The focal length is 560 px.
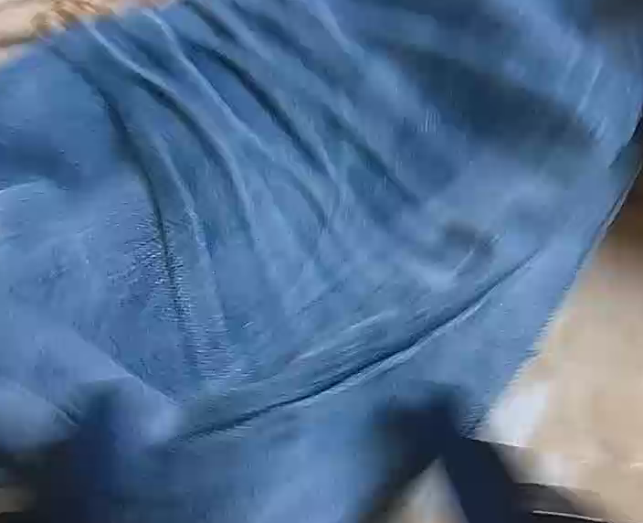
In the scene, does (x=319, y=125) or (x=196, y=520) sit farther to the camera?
(x=319, y=125)

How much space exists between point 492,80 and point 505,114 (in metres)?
0.01

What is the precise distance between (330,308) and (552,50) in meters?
0.10

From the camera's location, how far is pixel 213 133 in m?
0.16

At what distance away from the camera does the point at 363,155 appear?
15.9 centimetres

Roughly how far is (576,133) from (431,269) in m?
0.06

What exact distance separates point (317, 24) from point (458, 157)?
0.204 ft

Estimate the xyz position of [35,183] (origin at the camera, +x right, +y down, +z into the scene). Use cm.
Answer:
(-8.6, -2.3, 15.2)

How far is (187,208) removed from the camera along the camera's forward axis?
15.1 centimetres

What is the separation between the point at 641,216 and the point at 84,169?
0.20 metres

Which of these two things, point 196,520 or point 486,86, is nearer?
point 196,520

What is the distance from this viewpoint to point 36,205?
0.488 ft

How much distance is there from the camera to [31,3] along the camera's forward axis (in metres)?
0.24

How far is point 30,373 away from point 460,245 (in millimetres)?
118

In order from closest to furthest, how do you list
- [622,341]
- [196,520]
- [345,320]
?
[196,520], [345,320], [622,341]

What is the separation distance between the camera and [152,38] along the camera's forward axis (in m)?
0.17

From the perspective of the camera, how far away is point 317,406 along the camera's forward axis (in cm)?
13.3

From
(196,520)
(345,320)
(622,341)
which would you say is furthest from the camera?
(622,341)

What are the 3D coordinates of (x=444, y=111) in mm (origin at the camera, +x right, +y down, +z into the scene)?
(37, -44, 160)

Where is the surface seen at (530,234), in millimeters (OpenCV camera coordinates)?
(60, -7, 154)

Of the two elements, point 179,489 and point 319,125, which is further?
point 319,125

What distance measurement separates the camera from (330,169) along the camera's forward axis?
15.7 cm

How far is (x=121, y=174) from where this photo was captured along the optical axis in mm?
156
